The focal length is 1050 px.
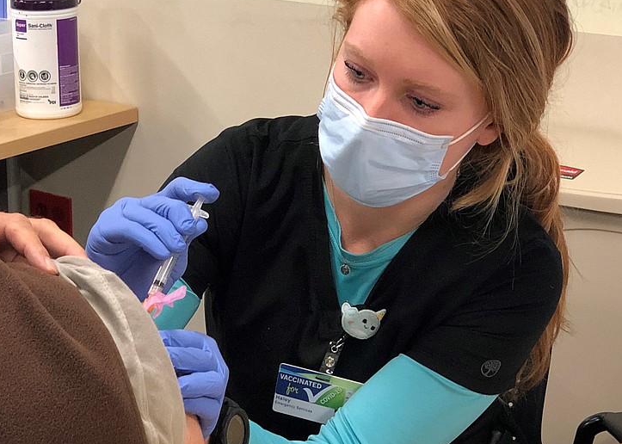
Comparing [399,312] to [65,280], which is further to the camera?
[399,312]

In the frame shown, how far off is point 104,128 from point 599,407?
1303 mm

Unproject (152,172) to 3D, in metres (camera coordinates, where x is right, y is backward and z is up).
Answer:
(-0.39, -2.55, 0.12)

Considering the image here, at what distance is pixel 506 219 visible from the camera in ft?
4.53

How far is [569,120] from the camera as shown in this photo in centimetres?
199

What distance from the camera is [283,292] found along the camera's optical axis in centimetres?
141

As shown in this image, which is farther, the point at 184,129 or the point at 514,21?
the point at 184,129

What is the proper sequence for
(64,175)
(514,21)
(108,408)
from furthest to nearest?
(64,175) > (514,21) > (108,408)

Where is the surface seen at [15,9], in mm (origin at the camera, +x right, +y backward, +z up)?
(-654, -2311, 472)

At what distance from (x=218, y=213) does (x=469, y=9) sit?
17.1 inches

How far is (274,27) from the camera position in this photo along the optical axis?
7.51ft

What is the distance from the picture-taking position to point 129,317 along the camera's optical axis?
2.50 ft

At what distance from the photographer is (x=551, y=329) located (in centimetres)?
146

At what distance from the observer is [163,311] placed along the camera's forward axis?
1.38 meters

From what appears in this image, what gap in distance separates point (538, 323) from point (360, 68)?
1.30 ft

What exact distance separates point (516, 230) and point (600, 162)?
503mm

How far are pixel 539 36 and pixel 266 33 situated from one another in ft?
3.54

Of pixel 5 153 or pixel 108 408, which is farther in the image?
pixel 5 153

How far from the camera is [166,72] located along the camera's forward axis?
2468 mm

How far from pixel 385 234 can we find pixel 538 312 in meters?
0.22

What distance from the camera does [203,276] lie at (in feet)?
4.70

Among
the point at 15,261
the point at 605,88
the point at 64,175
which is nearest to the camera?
the point at 15,261

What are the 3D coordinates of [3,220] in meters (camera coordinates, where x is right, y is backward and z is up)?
(-0.32, -1.08, 0.00)
